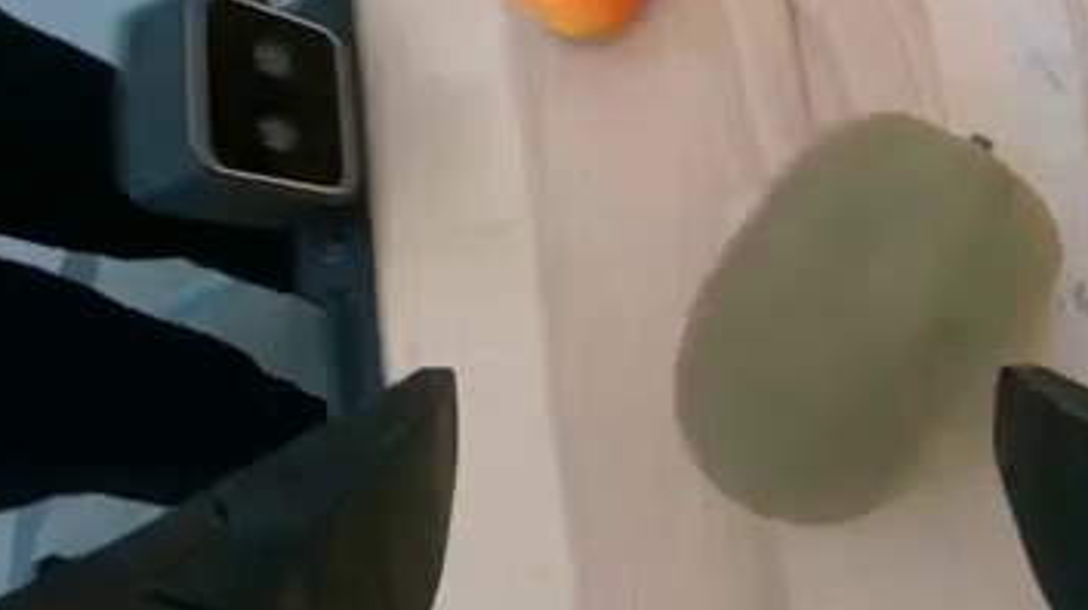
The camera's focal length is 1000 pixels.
Q: For a 3.6in opening, is the olive-brown oval fruit narrow enough? Reply YES or NO.
A: YES
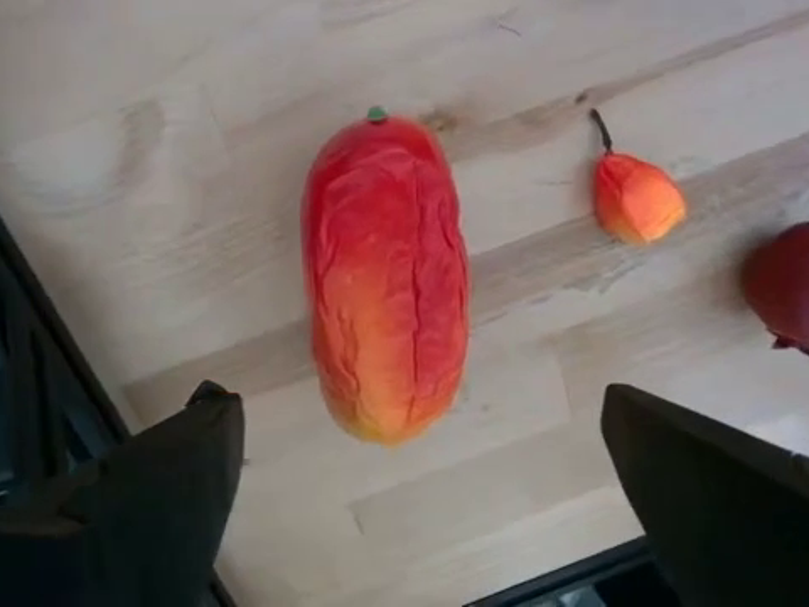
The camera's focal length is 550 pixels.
Q: For a 1in opening, is the long fruit narrow enough? Reply YES or NO.
A: NO
